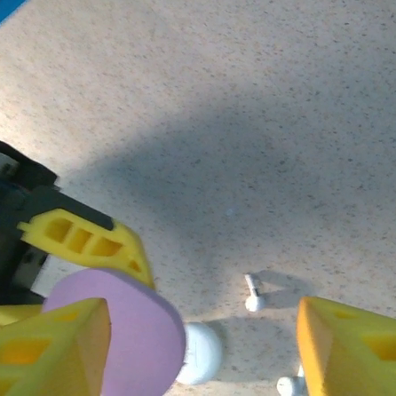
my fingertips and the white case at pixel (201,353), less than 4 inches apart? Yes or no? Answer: No
